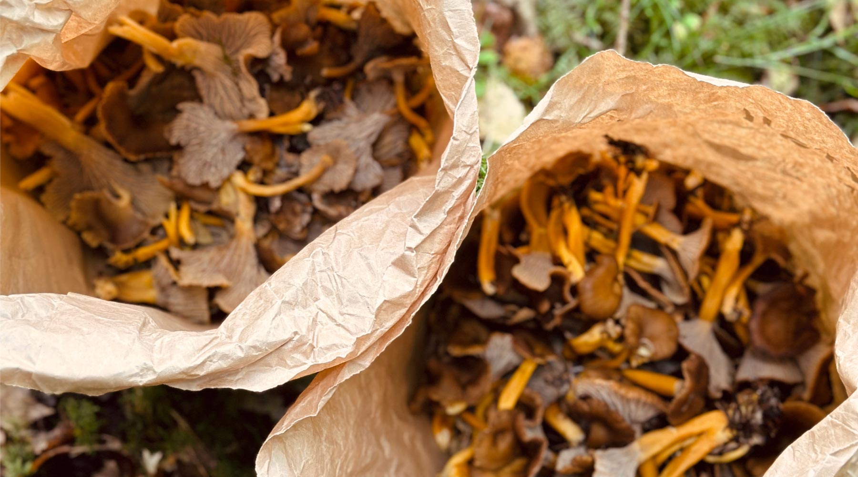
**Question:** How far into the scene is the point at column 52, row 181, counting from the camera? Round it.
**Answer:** About 33 centimetres.

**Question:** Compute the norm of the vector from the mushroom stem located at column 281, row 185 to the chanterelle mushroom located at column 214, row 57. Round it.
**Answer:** About 5 centimetres.

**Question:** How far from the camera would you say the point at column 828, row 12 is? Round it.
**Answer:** About 42 centimetres.

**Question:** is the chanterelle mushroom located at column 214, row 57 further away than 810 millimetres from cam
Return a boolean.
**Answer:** False

